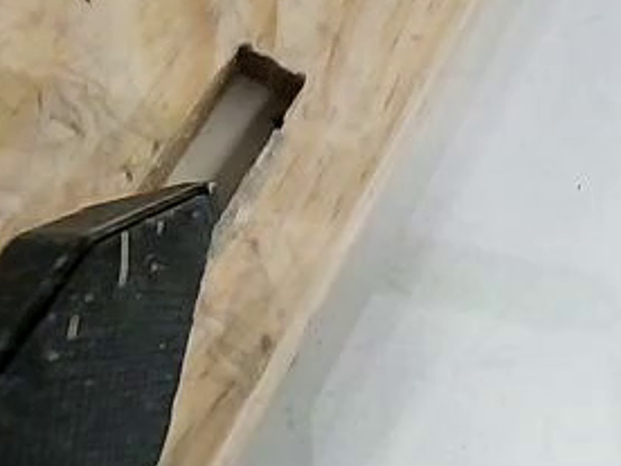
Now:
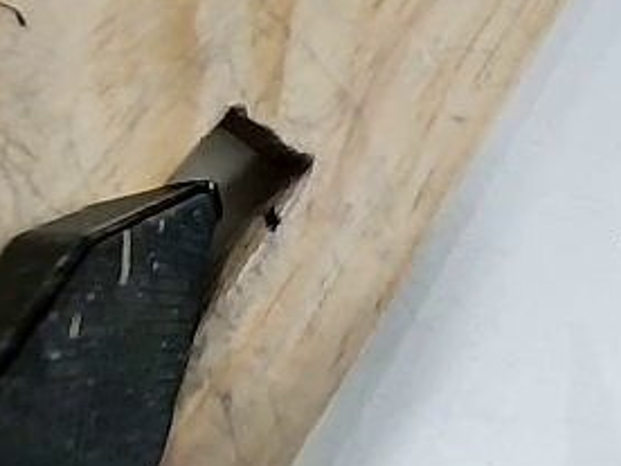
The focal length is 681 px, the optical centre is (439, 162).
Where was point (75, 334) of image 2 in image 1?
on the gripper
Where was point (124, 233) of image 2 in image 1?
on the gripper
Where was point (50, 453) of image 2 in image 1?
on the gripper
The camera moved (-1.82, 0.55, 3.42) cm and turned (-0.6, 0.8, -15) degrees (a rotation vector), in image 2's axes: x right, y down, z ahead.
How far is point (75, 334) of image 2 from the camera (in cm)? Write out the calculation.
Same point in image 1: it moves with the camera, so can't triangulate
Estimated depth ≈ 6.6 cm
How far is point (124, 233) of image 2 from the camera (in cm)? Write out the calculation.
Same point in image 1: it moves with the camera, so can't triangulate
Estimated depth ≈ 7.6 cm
